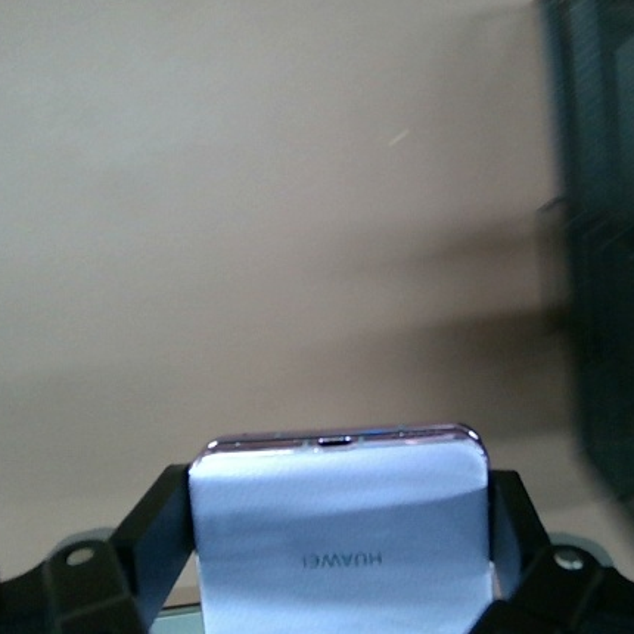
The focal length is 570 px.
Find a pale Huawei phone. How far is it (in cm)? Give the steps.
Pixel: (347, 531)
Edge pixels: (195, 538), (488, 527)
Span in the image = sqrt((488 - 195)^2 + (538 - 527)^2) = 293 px
Actual span ≈ 7.3 cm
Distance = focal length * actual span / span in the image = 570 * 7.3 / 293 = 14.2 cm
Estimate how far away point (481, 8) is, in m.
0.364
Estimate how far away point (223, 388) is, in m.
0.409
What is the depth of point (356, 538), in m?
0.140
